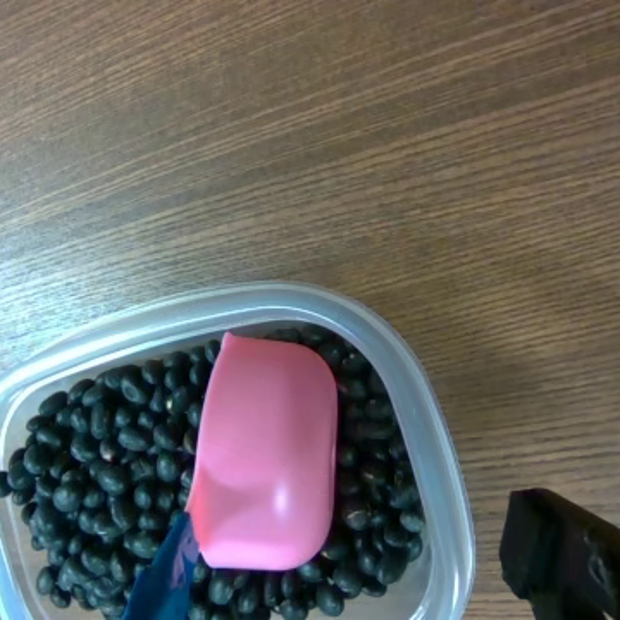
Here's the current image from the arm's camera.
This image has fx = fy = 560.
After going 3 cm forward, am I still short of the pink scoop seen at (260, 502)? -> yep
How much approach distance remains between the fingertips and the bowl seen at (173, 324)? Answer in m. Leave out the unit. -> 0.08
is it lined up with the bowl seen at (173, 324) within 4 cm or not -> yep
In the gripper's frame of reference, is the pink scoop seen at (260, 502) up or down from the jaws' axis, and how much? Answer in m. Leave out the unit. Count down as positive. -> 0.04
